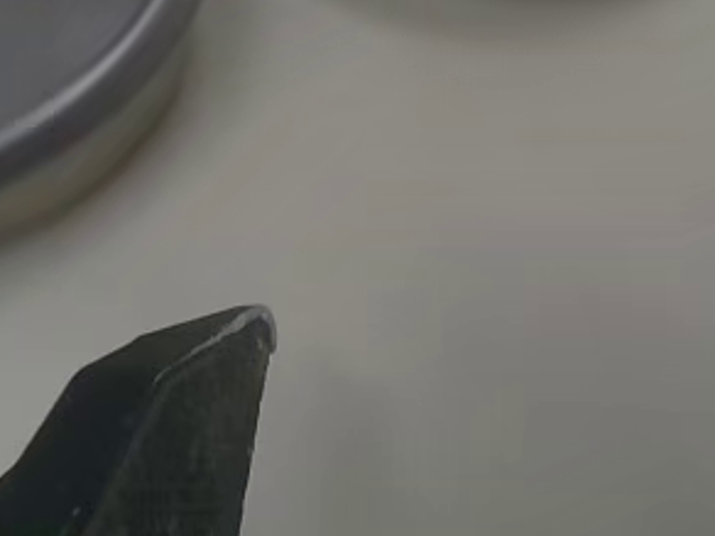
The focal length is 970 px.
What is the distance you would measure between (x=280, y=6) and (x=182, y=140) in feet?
0.099

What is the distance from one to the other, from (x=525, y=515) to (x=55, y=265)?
7.0cm

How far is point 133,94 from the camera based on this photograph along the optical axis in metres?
0.138

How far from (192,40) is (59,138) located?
3.1 cm

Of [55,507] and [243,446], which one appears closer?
[55,507]

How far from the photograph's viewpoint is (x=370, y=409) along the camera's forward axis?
12.7cm

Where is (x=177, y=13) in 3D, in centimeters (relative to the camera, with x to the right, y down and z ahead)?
(-2.5, -3.6, 14.2)

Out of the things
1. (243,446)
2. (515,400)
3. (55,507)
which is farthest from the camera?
(515,400)

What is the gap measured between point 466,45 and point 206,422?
93 millimetres

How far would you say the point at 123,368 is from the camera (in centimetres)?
8.0

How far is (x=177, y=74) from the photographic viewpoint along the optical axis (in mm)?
147

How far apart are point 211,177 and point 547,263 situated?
5.0 cm

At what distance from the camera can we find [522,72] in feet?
0.510

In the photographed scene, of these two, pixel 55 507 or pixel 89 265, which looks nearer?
pixel 55 507

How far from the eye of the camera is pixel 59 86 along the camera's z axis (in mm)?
136

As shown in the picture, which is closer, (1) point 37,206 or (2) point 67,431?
(2) point 67,431

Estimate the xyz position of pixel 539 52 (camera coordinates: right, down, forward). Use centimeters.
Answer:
(3.0, -3.6, 15.8)

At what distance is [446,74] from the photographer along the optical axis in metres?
0.154

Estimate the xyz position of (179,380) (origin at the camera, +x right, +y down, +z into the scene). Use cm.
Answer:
(-1.3, 0.9, 7.9)

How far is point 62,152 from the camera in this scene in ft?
0.446

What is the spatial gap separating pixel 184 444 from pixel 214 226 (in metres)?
0.065

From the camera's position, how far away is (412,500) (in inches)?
4.76

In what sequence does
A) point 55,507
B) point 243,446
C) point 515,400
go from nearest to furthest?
point 55,507 < point 243,446 < point 515,400
